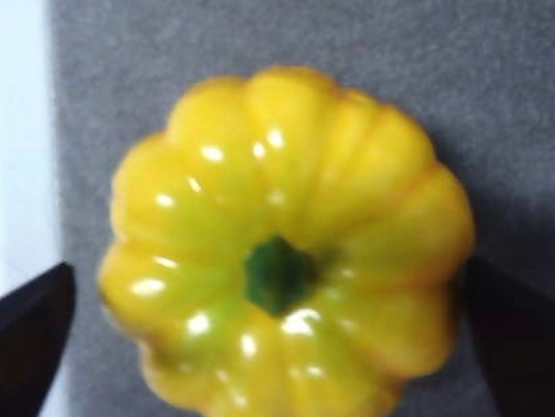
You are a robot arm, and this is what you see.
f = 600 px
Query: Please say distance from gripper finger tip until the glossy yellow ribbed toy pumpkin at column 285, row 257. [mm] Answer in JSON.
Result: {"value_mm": 19}
